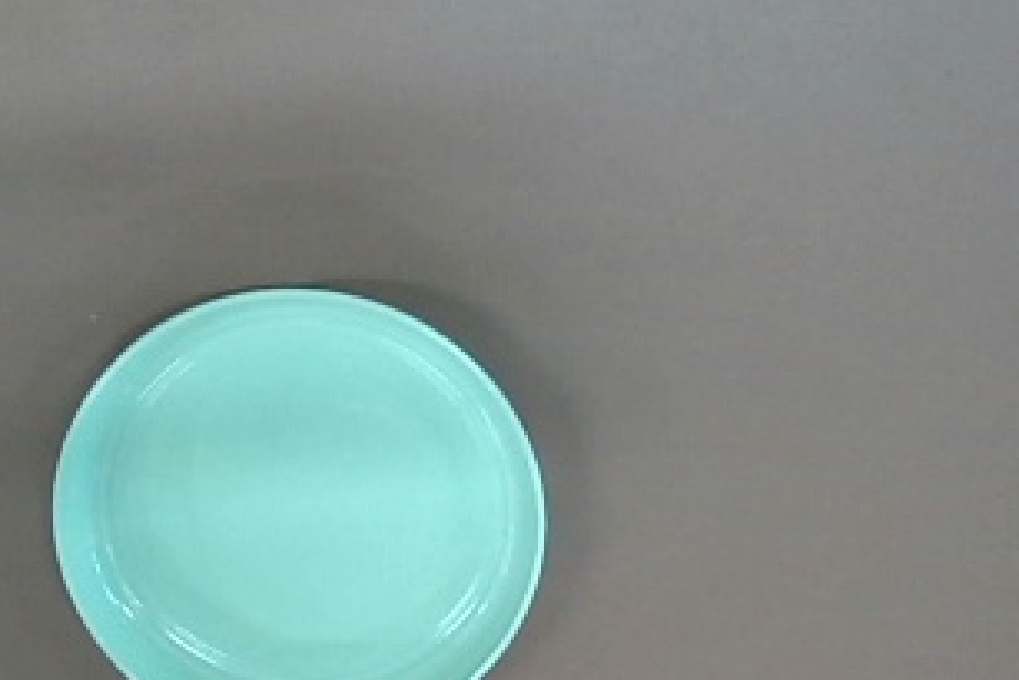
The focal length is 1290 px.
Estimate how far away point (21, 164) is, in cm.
50.2
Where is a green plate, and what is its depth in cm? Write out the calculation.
Location: (300, 502)
Edge pixels: (54, 517), (546, 517)
Span in pixels = 546 - 54 = 492 px
Actual span ≈ 19.7 cm
Distance from the camera = focal length × actual span / span in pixels = 1290 × 19.7 / 492 = 51.7 cm
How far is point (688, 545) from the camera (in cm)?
55.2
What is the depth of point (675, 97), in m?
0.500
